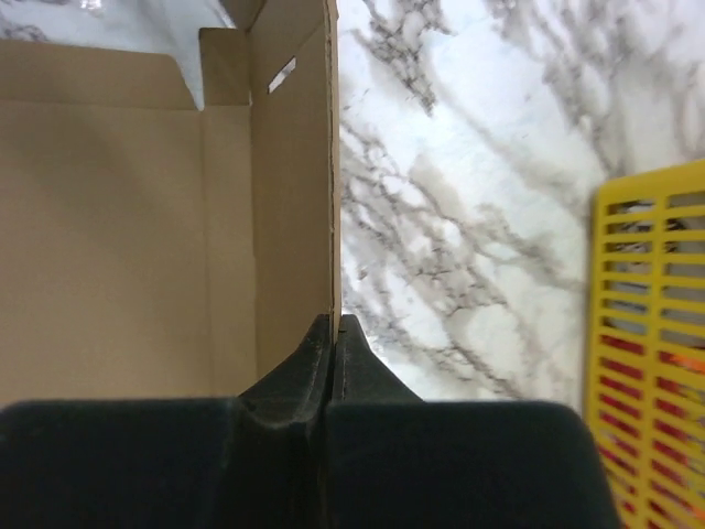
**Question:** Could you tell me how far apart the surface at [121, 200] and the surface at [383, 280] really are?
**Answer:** approx. 164 mm

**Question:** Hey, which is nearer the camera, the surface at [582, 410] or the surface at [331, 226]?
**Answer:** the surface at [331, 226]

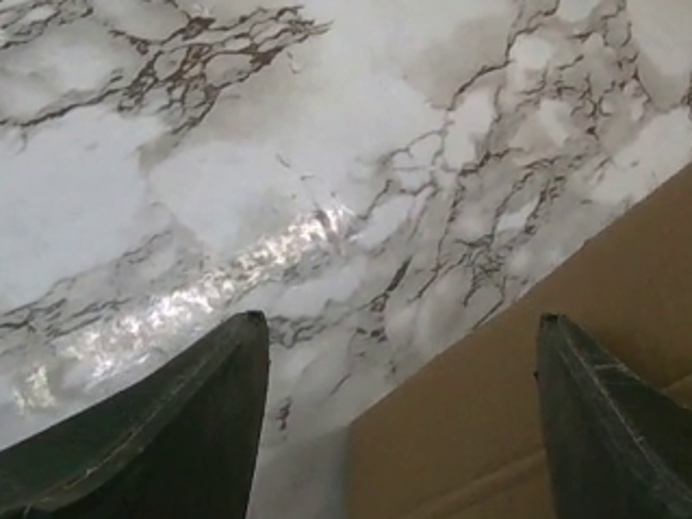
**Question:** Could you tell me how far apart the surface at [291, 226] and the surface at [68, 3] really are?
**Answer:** approx. 77 mm

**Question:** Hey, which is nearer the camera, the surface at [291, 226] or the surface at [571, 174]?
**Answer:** the surface at [291, 226]

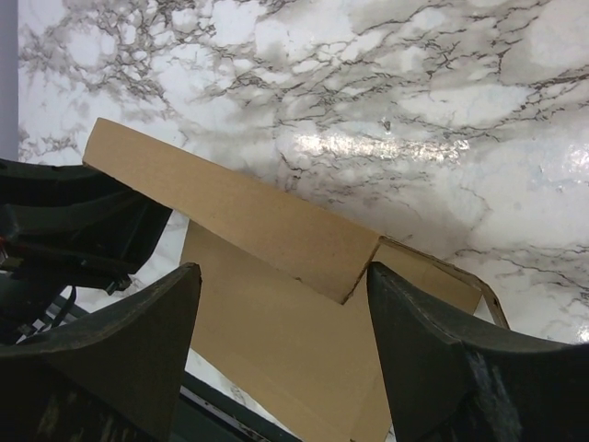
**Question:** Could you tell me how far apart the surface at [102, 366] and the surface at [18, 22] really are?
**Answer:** approx. 694 mm

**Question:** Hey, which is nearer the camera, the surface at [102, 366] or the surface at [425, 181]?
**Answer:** the surface at [102, 366]

